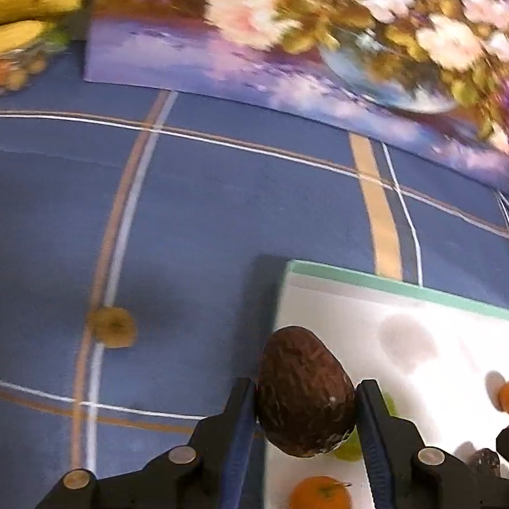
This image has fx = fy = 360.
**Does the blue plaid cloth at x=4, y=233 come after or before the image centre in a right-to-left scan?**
after

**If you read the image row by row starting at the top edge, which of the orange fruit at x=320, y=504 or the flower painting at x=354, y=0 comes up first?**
the flower painting

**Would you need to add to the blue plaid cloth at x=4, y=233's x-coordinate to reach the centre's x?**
yes

